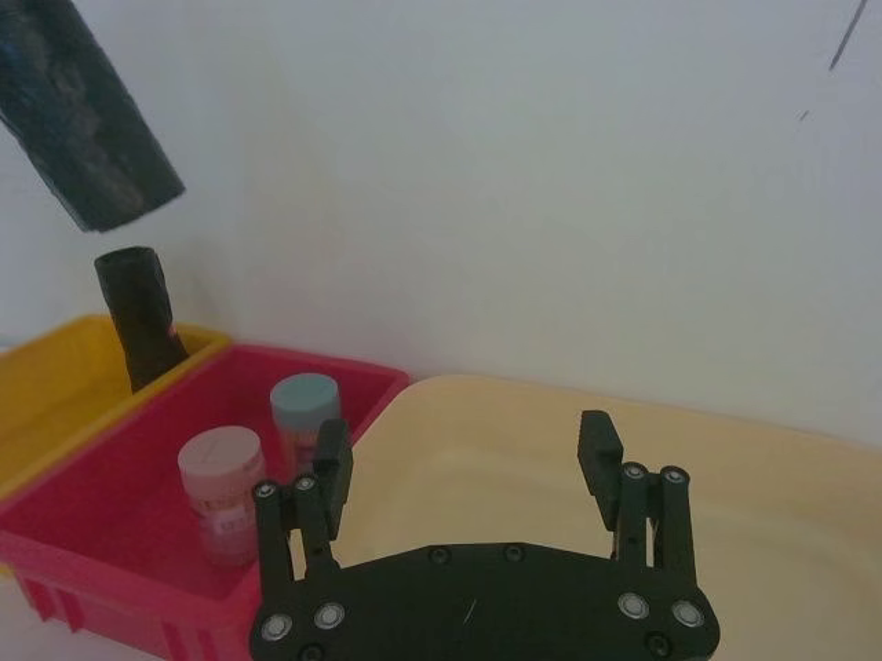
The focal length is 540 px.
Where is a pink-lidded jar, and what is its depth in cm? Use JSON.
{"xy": [222, 462], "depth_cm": 32.6}
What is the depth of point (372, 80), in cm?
37.2
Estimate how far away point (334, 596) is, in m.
0.11
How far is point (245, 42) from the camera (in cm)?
39.3
